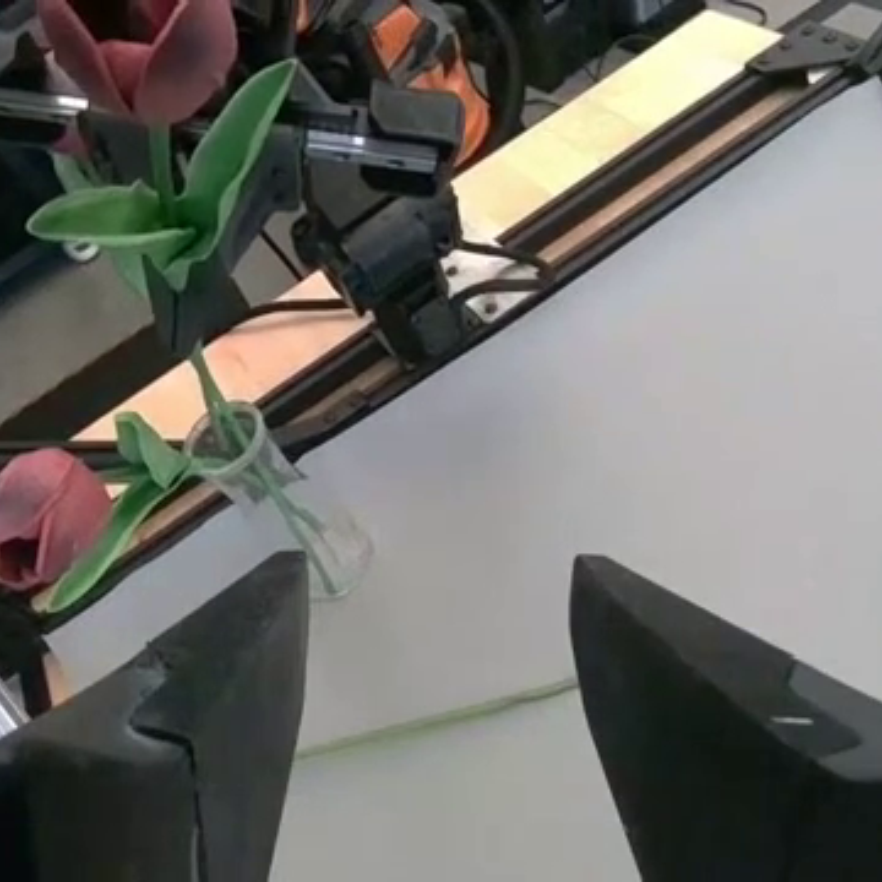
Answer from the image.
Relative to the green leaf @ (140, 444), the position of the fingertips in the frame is lower.
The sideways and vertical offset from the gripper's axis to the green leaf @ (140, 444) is 93 millimetres to the left and 43 millimetres down.
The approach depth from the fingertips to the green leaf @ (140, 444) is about 168 millimetres.
